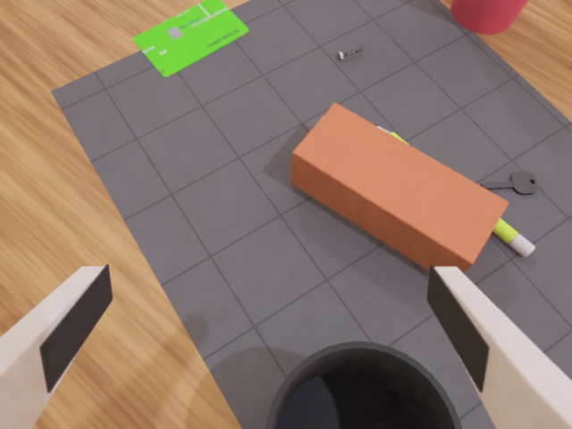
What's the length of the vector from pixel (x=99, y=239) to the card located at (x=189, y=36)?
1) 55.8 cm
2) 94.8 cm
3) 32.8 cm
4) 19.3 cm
4
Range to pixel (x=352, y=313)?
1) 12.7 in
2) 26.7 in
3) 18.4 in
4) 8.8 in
1
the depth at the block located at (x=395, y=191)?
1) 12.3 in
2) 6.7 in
1
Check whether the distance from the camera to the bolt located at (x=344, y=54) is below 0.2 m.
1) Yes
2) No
2
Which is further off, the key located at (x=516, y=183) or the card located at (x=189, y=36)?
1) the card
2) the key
1
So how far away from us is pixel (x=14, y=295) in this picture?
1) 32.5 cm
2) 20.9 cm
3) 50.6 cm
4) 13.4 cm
1
